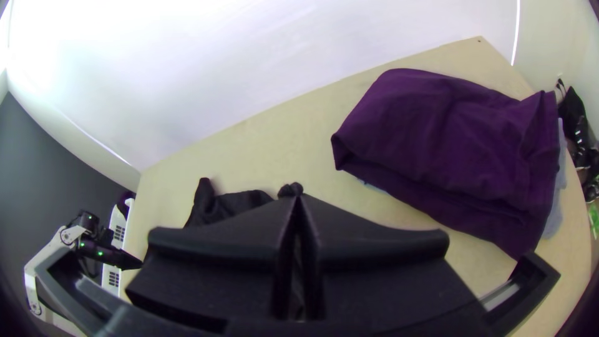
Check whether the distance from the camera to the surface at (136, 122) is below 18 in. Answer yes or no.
No.
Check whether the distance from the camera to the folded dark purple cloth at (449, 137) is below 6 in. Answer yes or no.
No.
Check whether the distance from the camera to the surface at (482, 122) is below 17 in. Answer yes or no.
Yes.
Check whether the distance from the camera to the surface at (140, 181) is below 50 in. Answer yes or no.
Yes.
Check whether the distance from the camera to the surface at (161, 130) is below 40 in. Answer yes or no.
Yes.
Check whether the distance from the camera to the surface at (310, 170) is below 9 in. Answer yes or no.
No.
